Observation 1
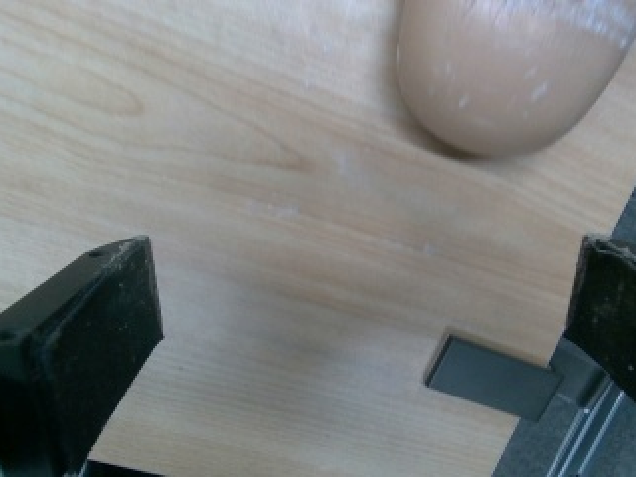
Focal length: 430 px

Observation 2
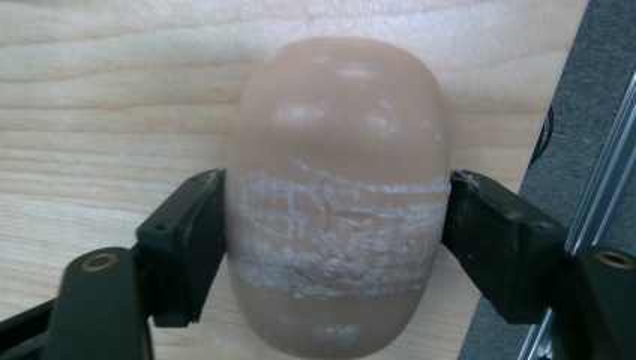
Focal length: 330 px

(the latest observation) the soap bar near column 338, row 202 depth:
74 millimetres
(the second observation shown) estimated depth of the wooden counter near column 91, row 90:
94 millimetres
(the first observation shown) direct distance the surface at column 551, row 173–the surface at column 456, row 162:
31 millimetres
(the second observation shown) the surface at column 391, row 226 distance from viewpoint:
76 millimetres
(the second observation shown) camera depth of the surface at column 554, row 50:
90 millimetres
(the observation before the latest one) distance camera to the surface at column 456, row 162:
129 millimetres
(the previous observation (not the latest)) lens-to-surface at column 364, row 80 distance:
124 millimetres
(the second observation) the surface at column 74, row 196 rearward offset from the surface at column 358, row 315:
23 millimetres
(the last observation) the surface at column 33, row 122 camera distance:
97 millimetres
